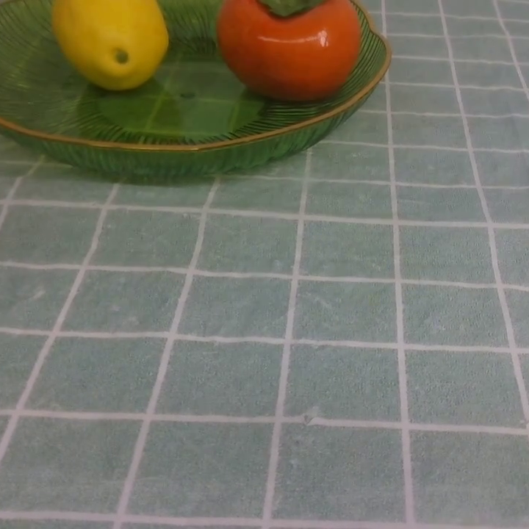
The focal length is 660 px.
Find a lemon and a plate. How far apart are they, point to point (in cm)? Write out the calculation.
Lemon: at (112, 34), depth ≈ 37.6 cm
Plate: at (186, 127), depth ≈ 39.9 cm
Gap in the image plane ≈ 5.9 cm
Depth gap = 39.9 - 37.6 = 2.3 cm
Distance = sqrt(gap in the image plane^2 + depth gap^2) = sqrt(5.9^2 + 2.3^2) = 6.3 cm
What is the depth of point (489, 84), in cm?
46.1
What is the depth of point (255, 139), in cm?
32.2
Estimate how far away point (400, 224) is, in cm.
34.1
